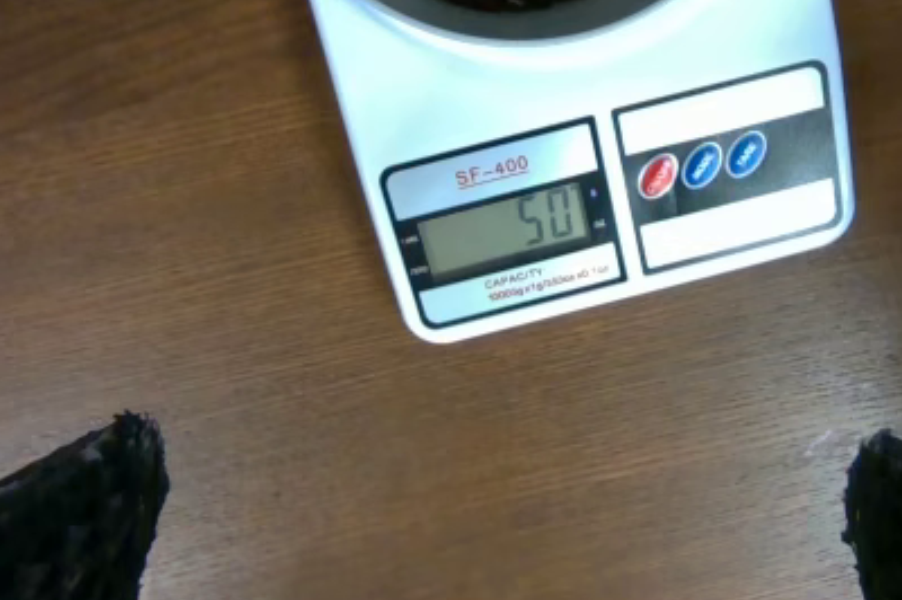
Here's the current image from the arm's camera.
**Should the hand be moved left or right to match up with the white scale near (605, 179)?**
Right

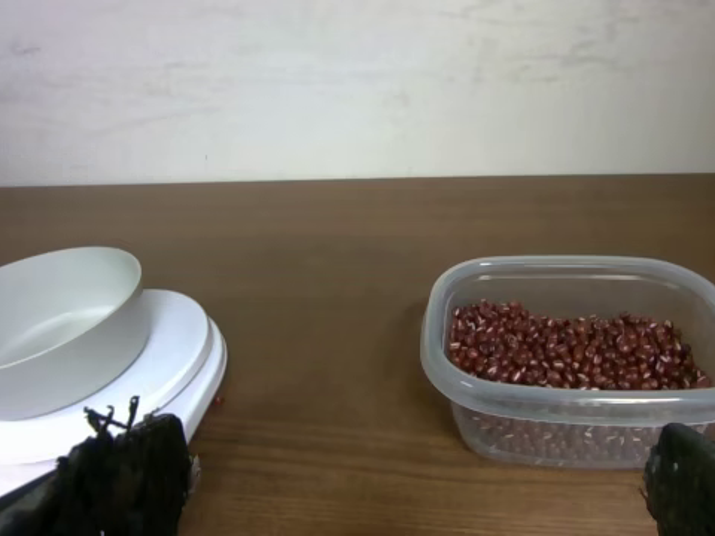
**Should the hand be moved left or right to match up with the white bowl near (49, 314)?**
Left

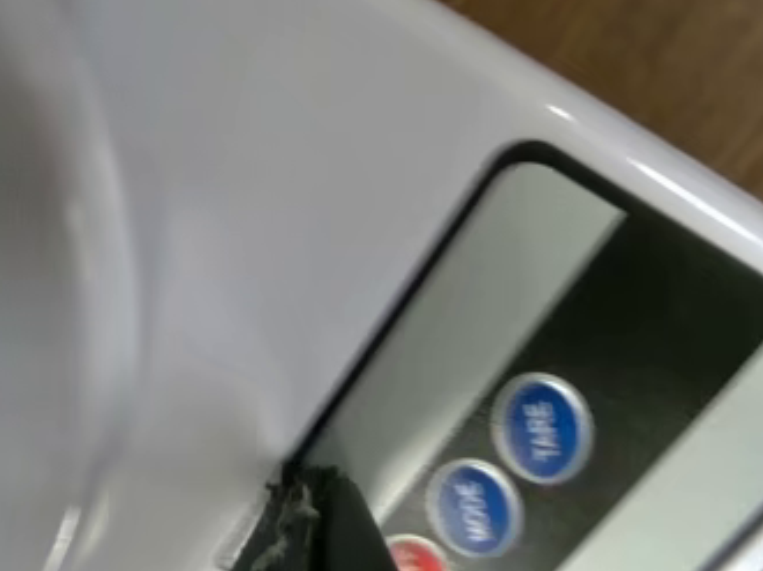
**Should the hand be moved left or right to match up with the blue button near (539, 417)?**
Right

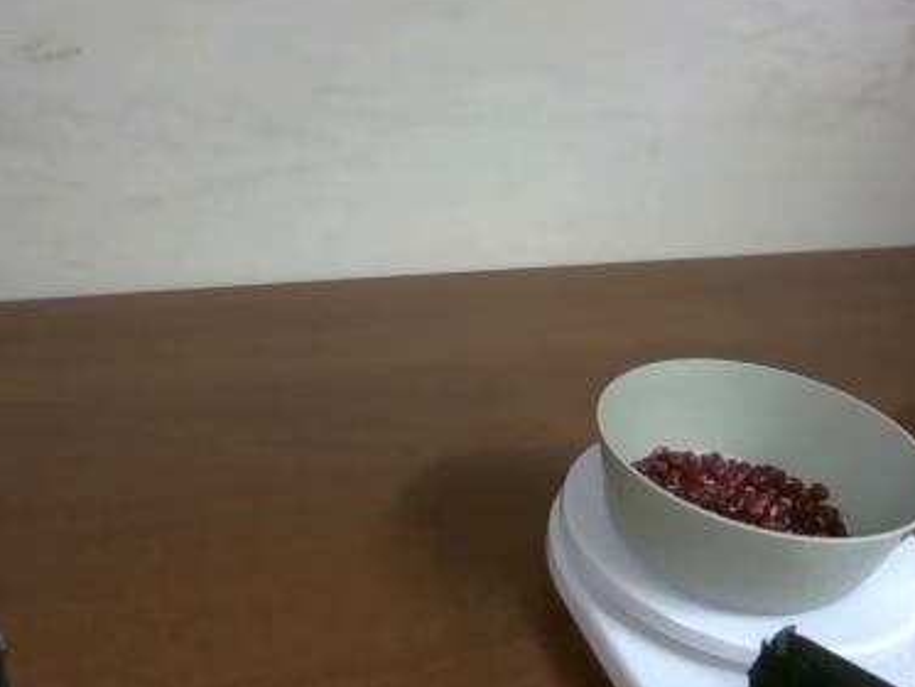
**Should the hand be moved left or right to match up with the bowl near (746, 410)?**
Right

